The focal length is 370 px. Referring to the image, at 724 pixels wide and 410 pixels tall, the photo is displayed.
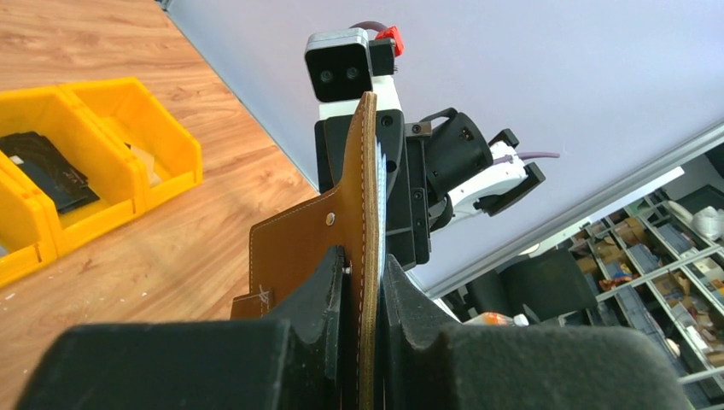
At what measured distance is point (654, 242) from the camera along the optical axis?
4887mm

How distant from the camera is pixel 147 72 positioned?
69.5cm

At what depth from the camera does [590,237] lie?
5.66 m

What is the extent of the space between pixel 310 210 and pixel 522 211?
782 mm

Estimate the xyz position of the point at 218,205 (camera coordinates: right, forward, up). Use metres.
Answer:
(-0.263, 0.642, 0.006)

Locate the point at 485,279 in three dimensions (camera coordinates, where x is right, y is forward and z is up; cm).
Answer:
(81.9, 258.0, -49.6)

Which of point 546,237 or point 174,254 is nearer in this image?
point 174,254

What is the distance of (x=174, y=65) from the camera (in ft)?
2.51

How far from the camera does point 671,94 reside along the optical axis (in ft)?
2.27

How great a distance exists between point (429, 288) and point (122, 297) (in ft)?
2.39

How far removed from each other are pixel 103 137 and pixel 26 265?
0.17 metres

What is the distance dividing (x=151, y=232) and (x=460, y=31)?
68.3 cm

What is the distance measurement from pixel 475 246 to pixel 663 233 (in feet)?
17.77

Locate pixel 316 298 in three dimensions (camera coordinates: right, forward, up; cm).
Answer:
(-1.3, 9.4, -2.3)

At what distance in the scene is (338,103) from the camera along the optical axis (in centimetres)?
26.2

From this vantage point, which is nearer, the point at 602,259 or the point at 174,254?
the point at 174,254

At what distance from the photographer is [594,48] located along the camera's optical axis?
2.300 feet

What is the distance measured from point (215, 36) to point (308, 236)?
0.94m

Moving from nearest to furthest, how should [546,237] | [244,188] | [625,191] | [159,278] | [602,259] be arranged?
[159,278] < [244,188] < [625,191] < [546,237] < [602,259]

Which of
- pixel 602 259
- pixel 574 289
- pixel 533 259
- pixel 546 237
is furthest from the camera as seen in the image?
pixel 602 259

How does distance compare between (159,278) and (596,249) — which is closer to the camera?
(159,278)

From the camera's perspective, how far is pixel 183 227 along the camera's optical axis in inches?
22.22

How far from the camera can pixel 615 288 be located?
15.224 feet
